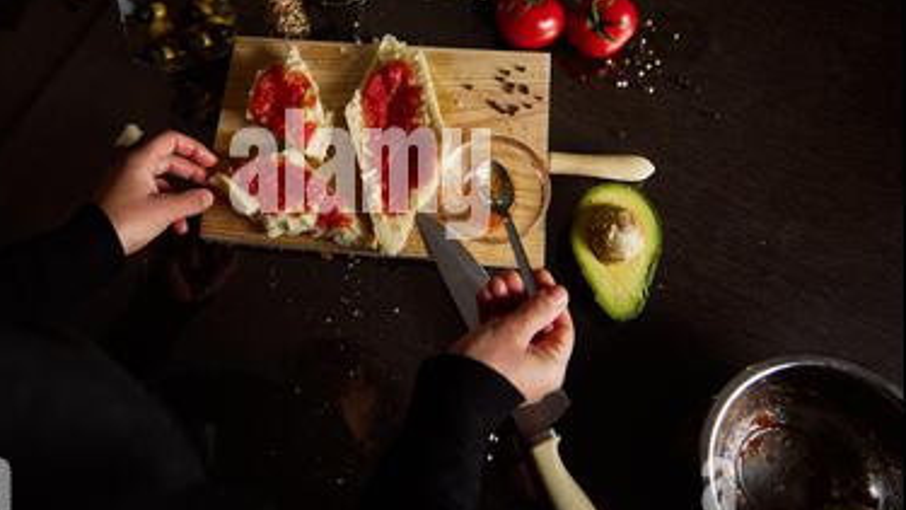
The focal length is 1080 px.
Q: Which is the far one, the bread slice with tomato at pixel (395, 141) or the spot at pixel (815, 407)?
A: The bread slice with tomato at pixel (395, 141) is deeper.
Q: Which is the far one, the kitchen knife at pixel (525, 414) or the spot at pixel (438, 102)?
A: The spot at pixel (438, 102) is deeper.
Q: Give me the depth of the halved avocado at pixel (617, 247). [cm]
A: It's about 81.4 cm away.
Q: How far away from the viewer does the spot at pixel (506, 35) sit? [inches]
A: 36.1 in from the camera.
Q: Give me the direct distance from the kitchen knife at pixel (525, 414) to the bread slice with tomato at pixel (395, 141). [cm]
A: My estimate is 24.5 cm.
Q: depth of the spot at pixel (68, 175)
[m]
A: 0.920 m, roughly.
